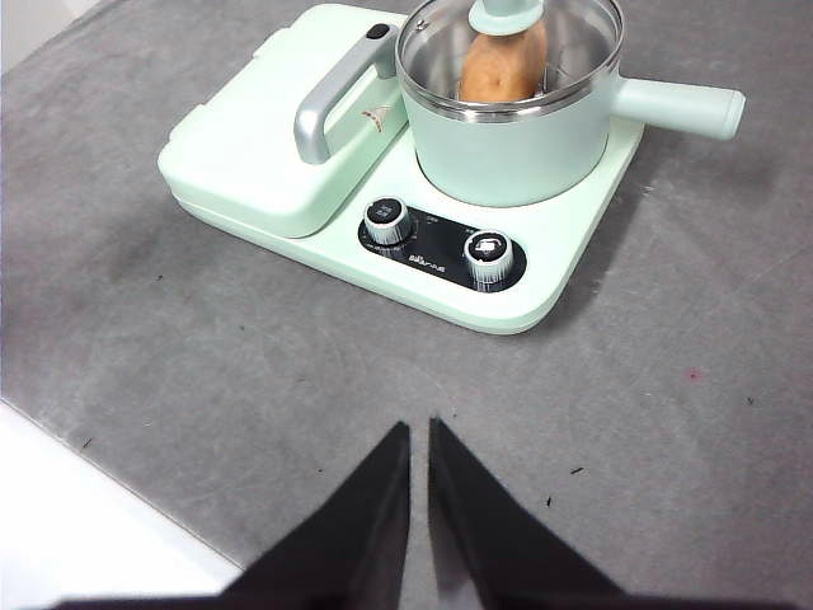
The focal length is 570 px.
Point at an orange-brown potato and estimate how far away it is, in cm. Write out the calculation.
Location: (503, 69)
Edge pixels: (464, 65), (545, 59)
Span in pixels = sqrt((545 - 464)^2 + (65 - 59)^2) = 81 px
True span: about 6.0 cm
Depth = focal length * true span / span in pixels = 570 * 6.0 / 81 = 42.2 cm
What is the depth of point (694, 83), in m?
0.549
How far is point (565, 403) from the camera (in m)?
0.396
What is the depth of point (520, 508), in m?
0.087
